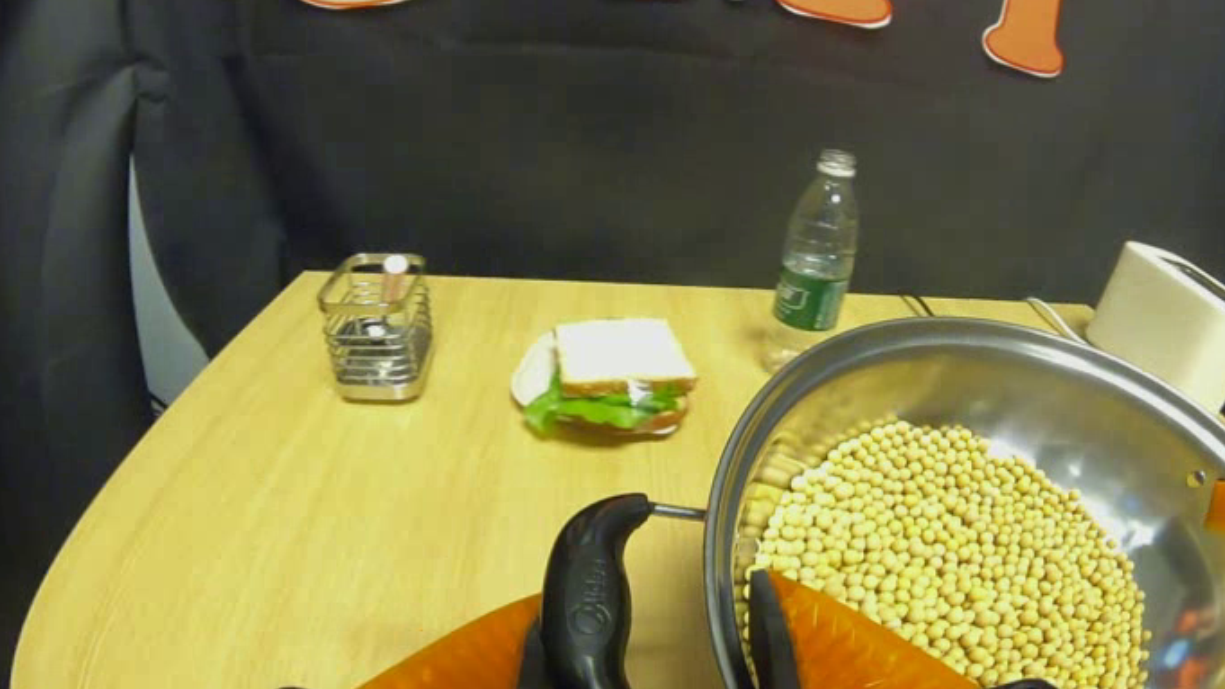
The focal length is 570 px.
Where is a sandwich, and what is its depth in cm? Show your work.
Location: (608, 366)
Edges: (515, 377), (697, 377)
Size in pixels = 697 - 515 = 182 px
Real size ≈ 15.0 cm
Depth = focal length · real size / size in pixels = 570 · 15.0 / 182 = 47.0 cm
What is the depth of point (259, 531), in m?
0.275
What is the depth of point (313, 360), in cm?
45.0
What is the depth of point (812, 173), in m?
0.693
